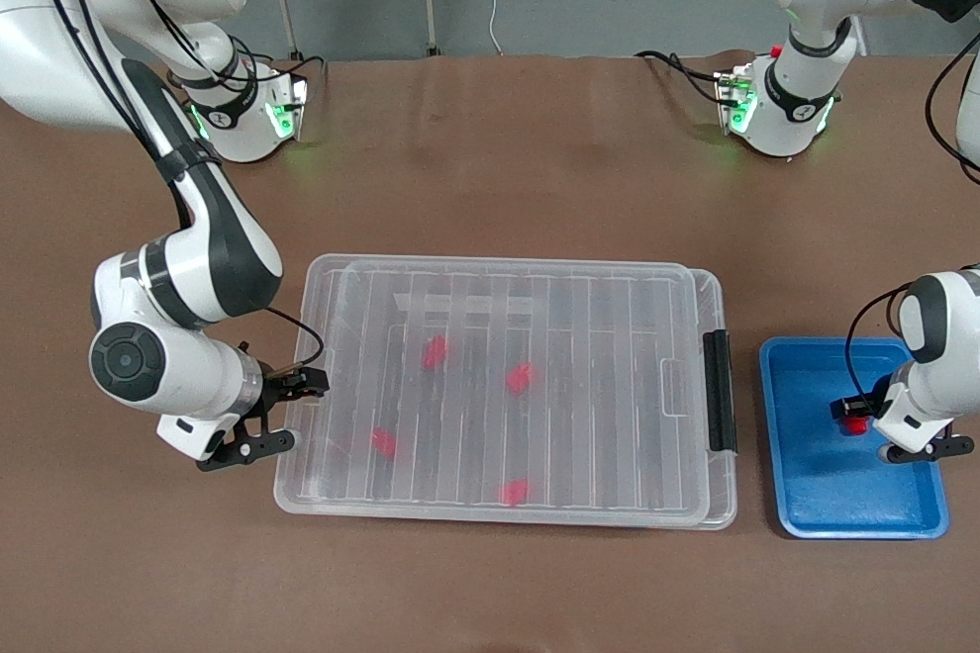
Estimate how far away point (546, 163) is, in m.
1.282
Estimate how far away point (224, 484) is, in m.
1.080
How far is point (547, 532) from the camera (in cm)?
103.6
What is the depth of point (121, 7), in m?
0.955
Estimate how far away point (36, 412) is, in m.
1.123
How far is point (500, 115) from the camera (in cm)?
132.7
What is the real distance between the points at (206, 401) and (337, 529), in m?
0.470
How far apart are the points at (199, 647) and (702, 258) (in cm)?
106.0
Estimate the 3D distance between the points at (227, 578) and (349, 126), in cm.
88.7
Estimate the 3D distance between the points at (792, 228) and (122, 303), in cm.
110.9
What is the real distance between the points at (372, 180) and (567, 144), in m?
0.392
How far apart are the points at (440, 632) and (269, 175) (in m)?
0.913
